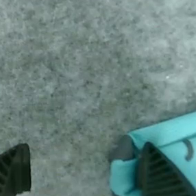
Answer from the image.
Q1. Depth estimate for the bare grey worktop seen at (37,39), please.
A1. That's 11.2 cm.

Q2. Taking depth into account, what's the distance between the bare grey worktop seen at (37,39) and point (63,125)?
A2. ~3.4 cm

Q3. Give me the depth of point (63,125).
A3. About 11.8 cm.

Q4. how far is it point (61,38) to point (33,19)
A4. Around 1.3 cm, point to point.

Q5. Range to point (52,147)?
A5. It's roughly 11.9 cm from the lens.

